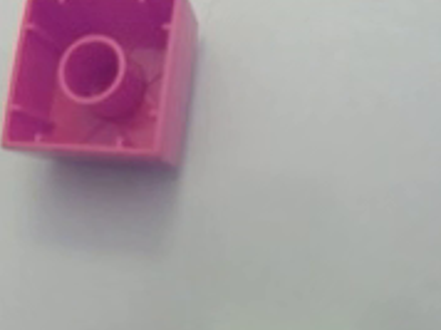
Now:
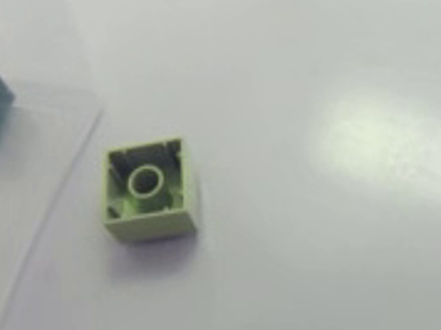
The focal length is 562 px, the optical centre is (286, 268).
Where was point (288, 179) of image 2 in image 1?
out of view
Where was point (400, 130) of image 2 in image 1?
out of view
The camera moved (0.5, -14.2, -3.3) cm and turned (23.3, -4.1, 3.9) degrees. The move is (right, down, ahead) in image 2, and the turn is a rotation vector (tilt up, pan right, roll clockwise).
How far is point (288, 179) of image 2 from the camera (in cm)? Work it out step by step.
Same point in image 1: out of view, so can't triangulate
Depth by eye ~ 21.7 cm
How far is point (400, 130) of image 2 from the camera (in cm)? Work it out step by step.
Same point in image 1: out of view, so can't triangulate
Depth by eye ~ 22.1 cm
